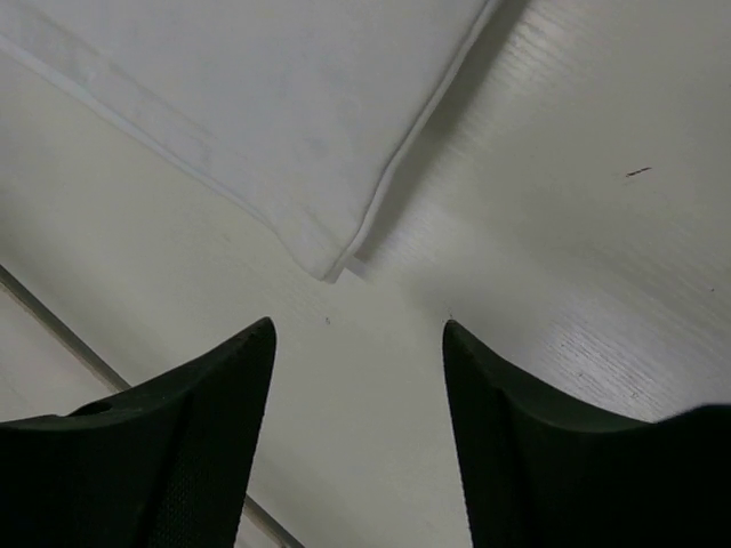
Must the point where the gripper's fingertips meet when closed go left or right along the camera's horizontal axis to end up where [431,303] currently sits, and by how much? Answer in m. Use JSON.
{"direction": "right", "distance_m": 0.032}

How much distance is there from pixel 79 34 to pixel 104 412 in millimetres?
253

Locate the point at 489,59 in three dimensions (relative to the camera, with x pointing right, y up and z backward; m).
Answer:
(0.042, 0.077, -0.163)

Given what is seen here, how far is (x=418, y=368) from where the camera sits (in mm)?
228

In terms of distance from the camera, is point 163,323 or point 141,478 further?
point 163,323

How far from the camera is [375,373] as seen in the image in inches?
9.56

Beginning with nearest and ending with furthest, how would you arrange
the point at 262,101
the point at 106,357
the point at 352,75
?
the point at 352,75
the point at 262,101
the point at 106,357

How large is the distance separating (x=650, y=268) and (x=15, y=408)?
2.060 feet

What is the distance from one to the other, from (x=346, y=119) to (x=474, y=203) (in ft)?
0.21

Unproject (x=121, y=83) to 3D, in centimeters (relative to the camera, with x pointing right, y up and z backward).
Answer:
(-13.7, 10.1, -23.9)

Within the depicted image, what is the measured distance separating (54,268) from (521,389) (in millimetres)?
398

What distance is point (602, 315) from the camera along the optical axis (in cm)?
17.7

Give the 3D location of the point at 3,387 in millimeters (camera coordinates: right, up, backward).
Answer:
(-414, -130, -494)

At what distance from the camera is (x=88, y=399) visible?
39.9 cm

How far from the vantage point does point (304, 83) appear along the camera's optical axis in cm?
19.7

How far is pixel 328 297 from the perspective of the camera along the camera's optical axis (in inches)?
9.37

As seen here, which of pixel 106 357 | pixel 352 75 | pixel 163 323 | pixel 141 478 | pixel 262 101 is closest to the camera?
pixel 141 478

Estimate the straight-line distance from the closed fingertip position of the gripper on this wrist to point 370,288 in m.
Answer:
0.07

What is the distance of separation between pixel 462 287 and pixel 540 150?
2.63 inches

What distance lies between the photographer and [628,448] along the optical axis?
43 mm

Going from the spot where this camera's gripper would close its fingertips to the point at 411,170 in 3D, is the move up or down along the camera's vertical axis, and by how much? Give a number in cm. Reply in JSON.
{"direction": "up", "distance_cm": 6.2}

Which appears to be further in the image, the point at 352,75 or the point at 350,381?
the point at 350,381

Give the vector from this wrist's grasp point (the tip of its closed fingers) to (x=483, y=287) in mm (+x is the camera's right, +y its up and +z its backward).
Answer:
(53, 12, -47)

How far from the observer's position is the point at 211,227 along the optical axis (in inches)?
10.19

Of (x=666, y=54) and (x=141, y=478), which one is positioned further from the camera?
(x=666, y=54)

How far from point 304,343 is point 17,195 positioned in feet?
0.89

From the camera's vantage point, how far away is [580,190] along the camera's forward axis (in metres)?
0.16
